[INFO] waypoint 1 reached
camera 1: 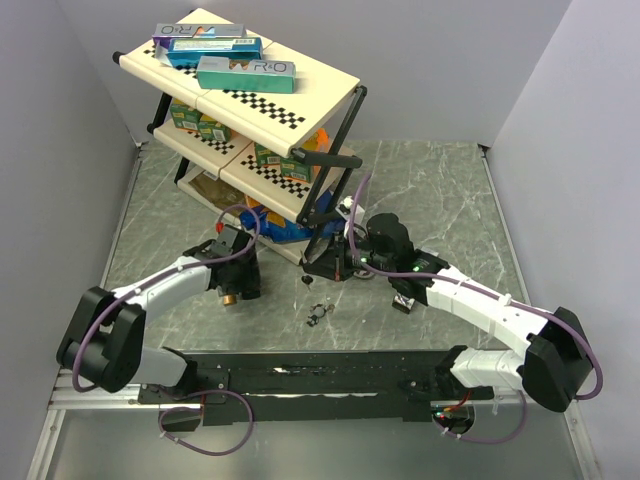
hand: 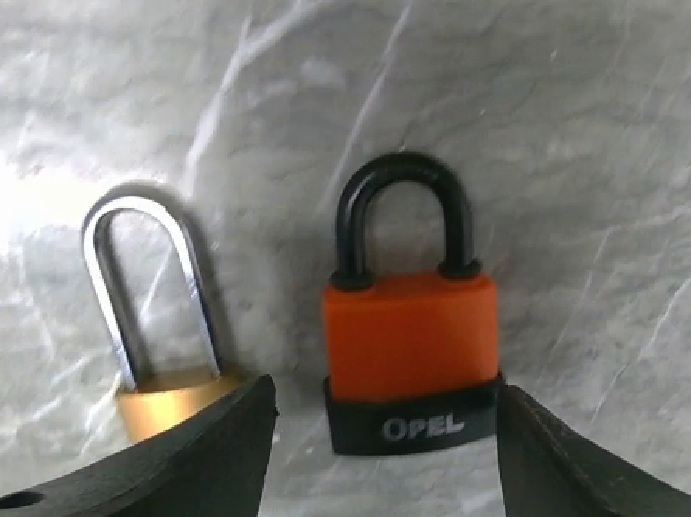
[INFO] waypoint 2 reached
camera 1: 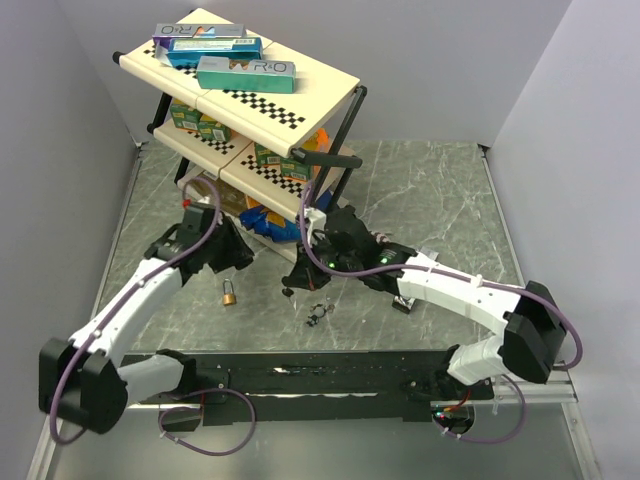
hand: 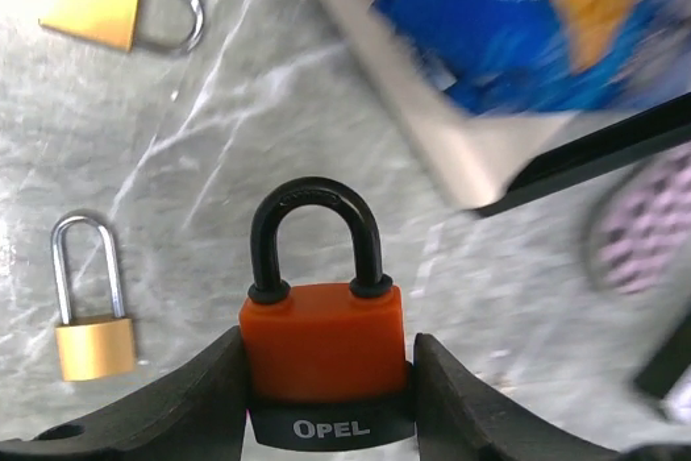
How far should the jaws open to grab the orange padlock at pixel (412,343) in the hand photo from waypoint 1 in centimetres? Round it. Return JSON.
{"value_cm": 4}
